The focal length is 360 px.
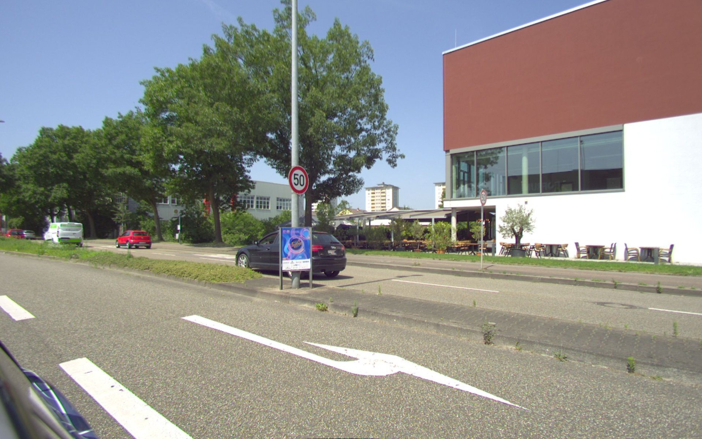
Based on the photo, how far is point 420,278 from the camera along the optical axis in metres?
12.4

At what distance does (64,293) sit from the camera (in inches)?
327

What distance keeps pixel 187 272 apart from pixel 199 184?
24.5 meters

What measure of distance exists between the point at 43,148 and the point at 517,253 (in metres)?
59.0

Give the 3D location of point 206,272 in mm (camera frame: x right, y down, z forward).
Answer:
(-3505, 1327, 9181)

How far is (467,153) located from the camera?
25611 millimetres

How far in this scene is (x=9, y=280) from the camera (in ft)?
34.7

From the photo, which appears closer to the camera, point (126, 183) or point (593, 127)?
point (593, 127)

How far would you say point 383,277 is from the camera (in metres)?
12.0

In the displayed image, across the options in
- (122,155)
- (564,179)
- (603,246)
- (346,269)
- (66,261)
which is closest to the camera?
(346,269)

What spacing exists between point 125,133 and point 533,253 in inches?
1503

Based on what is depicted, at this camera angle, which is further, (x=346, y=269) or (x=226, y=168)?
(x=226, y=168)

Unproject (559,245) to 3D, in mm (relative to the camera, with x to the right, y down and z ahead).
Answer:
(12594, 1553, 21452)

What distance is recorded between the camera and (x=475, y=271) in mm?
13601

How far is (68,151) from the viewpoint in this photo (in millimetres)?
51310

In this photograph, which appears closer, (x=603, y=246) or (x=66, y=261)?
(x=66, y=261)

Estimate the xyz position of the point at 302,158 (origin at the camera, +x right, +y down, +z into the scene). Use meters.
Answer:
(-2.97, -4.08, 25.47)

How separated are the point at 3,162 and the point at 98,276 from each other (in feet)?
218

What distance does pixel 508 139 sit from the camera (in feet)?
77.6

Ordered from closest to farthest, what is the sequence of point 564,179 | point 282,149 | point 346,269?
point 346,269
point 282,149
point 564,179

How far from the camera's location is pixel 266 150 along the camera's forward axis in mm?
23919

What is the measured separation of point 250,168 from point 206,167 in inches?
239

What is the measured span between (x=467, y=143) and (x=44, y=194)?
5399 cm
